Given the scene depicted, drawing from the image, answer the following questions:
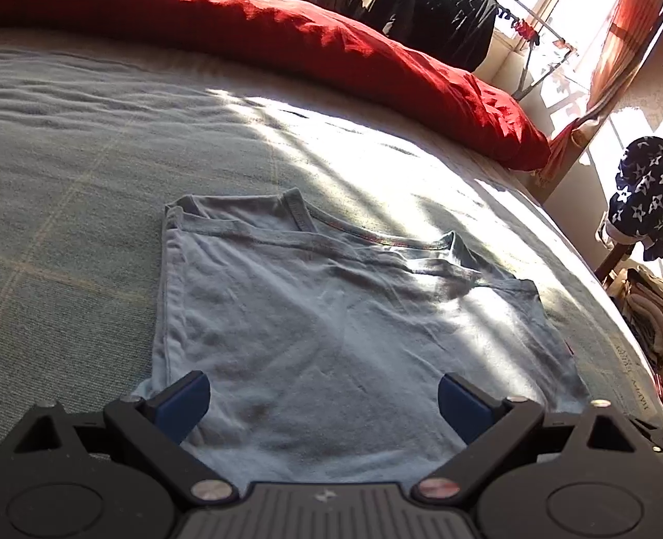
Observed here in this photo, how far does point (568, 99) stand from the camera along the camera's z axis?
1.915 meters

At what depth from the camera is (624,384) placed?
16.26 inches

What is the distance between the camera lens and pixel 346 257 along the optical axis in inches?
12.21

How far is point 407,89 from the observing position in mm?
775

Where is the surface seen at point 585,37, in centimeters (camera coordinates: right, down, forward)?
(168.0, -155.3, 179.1)

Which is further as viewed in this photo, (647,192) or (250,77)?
(647,192)

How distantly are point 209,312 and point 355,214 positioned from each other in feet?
0.686

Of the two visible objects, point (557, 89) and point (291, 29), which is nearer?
point (291, 29)

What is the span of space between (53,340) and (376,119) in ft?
2.188

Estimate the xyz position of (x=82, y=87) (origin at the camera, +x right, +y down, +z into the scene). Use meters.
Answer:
(-0.304, -0.227, 0.363)

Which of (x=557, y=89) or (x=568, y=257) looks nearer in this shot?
(x=568, y=257)

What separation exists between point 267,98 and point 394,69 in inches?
13.66

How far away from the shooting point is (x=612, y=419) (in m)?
0.070

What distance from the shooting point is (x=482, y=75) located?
2.534 meters

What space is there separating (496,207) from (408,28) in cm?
114.7

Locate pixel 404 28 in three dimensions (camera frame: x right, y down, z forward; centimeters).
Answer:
(30.7, -101.0, 136.8)

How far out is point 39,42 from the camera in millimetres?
425

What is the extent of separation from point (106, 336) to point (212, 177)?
0.614ft

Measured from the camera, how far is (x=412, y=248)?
14.46 inches

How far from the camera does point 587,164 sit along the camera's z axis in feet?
5.527

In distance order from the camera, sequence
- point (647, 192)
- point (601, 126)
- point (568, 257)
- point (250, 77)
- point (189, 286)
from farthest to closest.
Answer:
point (601, 126) → point (647, 192) → point (568, 257) → point (250, 77) → point (189, 286)

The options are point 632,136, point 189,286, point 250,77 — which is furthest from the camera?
point 632,136

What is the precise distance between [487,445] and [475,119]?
3.172ft
